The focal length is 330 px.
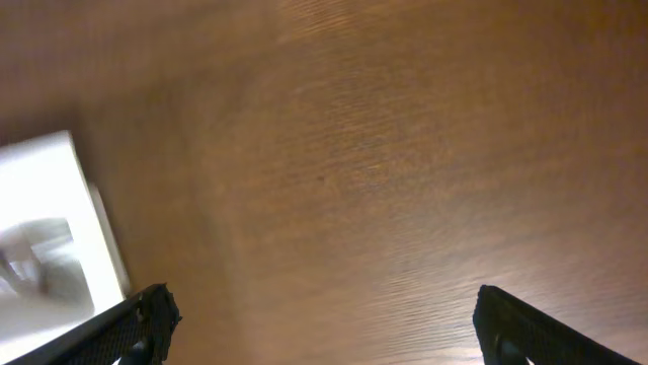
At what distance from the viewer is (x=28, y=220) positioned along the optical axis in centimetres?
24.1

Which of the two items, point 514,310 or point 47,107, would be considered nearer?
point 514,310

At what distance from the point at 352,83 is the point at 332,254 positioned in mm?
128

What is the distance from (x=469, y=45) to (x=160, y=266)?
28.4 cm

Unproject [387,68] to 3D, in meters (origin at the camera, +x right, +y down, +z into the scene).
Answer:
(0.049, -0.083, 0.241)

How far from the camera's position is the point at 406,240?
9.63 inches

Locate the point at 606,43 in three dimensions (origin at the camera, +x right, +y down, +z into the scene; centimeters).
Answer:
(20.8, -10.1, 23.7)

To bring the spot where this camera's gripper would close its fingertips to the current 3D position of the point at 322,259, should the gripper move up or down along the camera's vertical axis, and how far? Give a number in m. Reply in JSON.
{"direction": "down", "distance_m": 0.023}

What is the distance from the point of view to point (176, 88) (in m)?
0.24

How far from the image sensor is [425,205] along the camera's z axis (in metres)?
0.24

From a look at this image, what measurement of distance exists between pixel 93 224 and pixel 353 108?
0.19m

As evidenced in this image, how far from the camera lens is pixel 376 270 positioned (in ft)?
0.81

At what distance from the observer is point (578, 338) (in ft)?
0.21

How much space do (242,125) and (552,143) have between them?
0.23 metres

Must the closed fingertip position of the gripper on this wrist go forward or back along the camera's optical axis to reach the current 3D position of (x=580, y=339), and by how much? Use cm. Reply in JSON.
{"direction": "back", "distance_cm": 3.2}

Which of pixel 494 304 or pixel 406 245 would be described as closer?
pixel 494 304

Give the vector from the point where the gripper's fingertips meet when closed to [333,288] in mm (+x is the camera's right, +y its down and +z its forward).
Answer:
(10, 46, 152)

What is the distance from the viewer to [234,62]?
0.798ft

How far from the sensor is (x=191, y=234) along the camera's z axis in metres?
0.25

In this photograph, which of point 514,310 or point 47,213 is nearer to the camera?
point 514,310

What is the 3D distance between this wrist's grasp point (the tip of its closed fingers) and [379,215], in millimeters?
156

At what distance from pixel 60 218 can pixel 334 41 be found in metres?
0.24

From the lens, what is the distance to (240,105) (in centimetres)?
24.4

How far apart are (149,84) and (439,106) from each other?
0.712ft

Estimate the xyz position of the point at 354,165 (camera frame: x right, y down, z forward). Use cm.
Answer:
(2.5, -1.1, 24.4)
